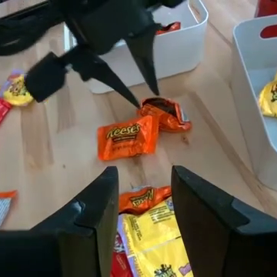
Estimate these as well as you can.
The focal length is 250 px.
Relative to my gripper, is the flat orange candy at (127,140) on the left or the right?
left
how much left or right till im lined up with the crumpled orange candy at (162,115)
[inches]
right: 1.4 inches
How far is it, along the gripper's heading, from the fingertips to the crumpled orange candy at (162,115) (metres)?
0.219 metres
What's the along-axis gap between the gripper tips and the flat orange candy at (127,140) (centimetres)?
19.9 centimetres
